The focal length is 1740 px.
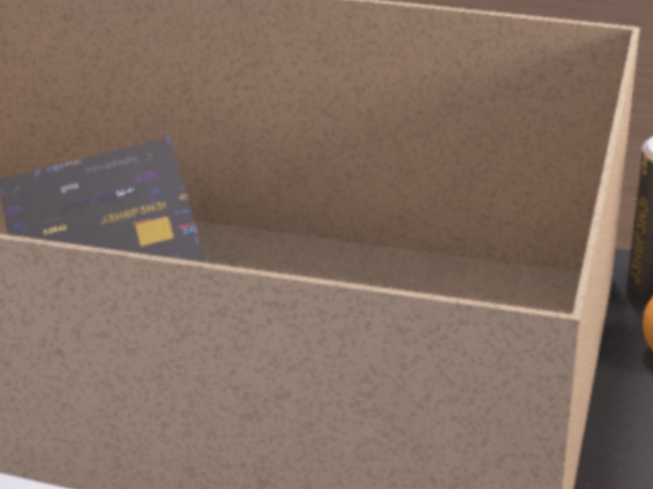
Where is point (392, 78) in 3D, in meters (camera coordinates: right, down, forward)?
(0.052, -0.130, 1.353)

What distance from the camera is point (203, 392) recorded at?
104.5cm

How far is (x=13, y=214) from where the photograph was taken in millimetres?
1297

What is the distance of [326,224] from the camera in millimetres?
1436

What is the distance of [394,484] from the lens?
1046 mm

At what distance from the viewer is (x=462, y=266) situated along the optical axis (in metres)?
1.409

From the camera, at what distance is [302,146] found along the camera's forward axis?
1404 millimetres

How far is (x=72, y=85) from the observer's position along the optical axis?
4.676 ft

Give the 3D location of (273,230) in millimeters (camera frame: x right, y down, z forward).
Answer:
(-45, -12, 1452)

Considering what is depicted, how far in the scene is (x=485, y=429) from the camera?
1.009m

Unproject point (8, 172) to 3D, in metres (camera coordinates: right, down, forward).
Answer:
(-0.272, -0.062, 1.485)

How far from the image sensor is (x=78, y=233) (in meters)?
1.280
